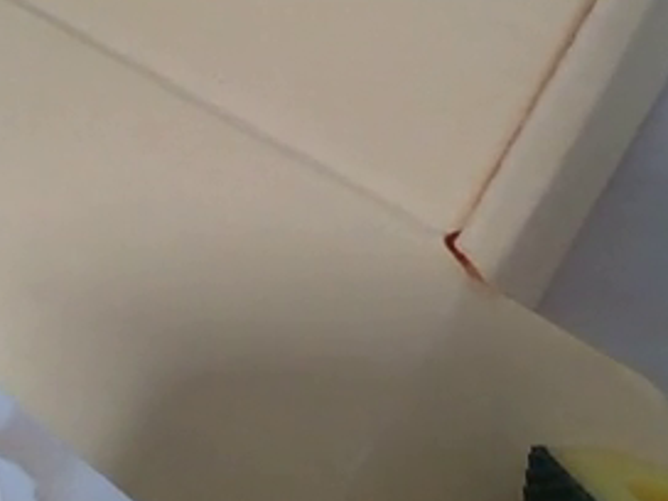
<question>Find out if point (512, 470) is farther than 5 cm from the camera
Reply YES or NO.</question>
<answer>YES</answer>
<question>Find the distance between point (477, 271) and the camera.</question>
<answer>About 3.8 in from the camera.</answer>
